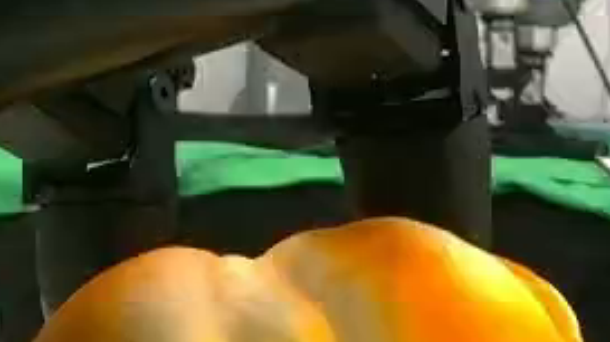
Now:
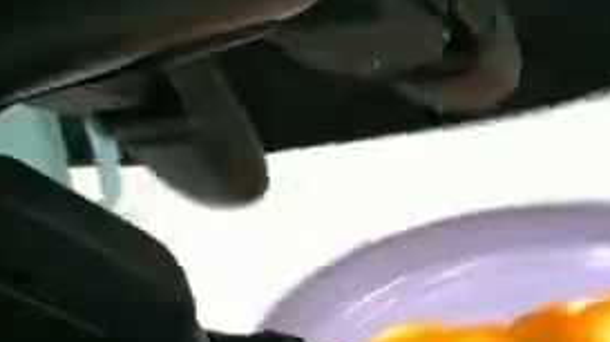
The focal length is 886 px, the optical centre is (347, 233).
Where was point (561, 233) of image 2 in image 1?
out of view
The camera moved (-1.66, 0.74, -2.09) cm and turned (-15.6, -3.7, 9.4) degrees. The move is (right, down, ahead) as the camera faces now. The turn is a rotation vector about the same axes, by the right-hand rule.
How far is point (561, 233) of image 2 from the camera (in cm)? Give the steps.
Match in image 1: out of view, so can't triangulate
Estimated depth ≈ 32.9 cm
